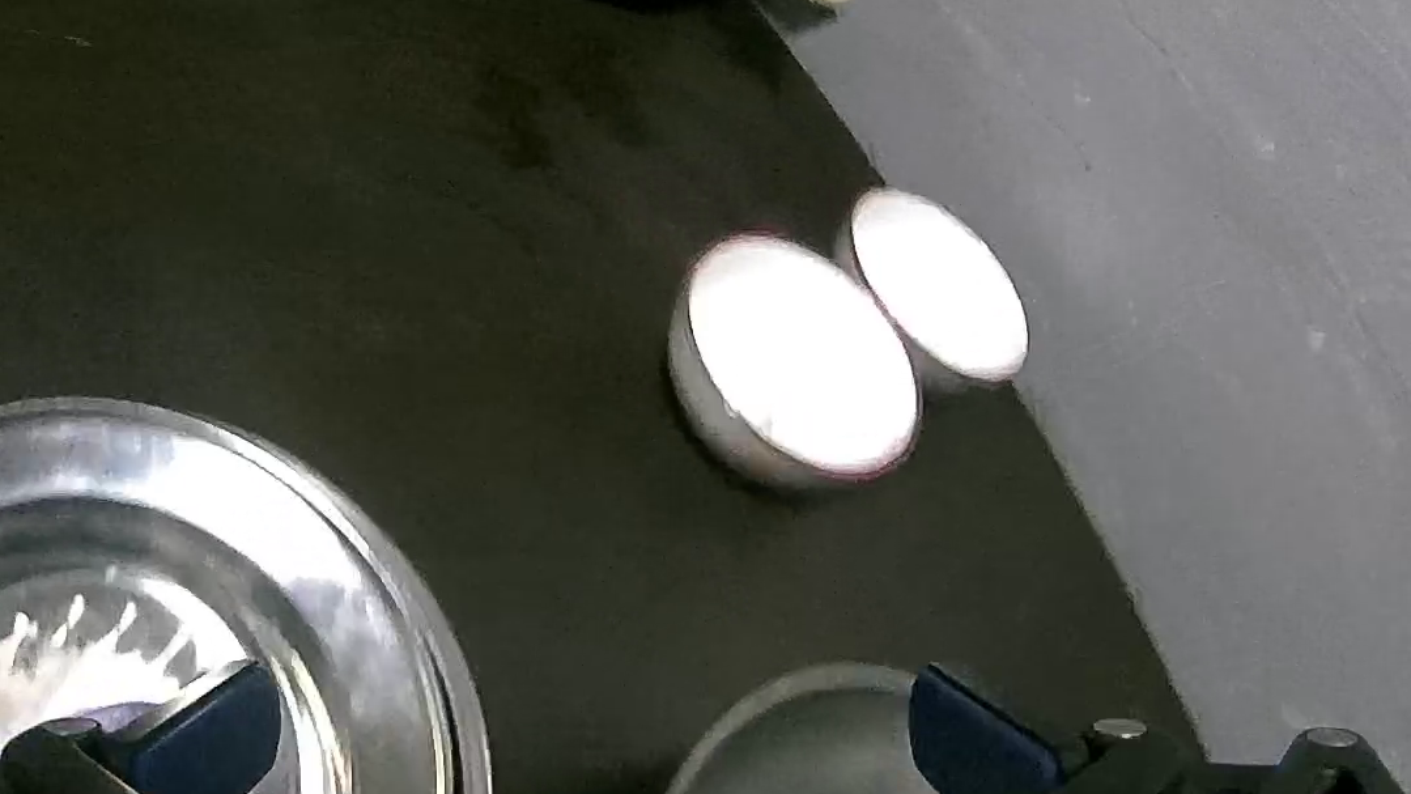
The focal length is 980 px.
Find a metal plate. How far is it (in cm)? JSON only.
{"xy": [28, 565], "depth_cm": 20.0}
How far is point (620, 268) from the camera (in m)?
0.347
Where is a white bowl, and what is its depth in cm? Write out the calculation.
Pixel: (790, 370)
Edge pixels: (709, 250), (861, 479)
Apparent span = sqrt((861 - 709)^2 + (479 - 250)^2) = 275 px
Physical span: about 8.8 cm
Distance from the camera = focal length * physical span / apparent span = 980 * 8.8 / 275 = 31.4 cm
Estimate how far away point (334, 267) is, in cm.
29.9
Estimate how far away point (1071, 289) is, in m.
0.381
